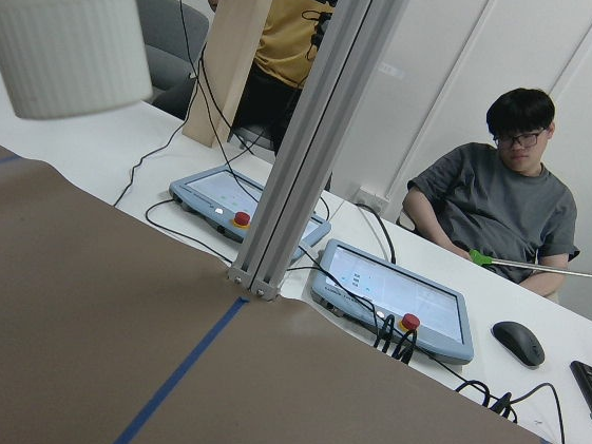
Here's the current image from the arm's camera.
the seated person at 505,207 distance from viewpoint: 5.4 ft
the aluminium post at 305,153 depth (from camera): 1.8 ft
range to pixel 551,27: 6.8 ft
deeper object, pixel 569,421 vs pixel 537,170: Pixel 537,170
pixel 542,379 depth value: 3.0 ft
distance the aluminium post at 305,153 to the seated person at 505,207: 4.3 ft
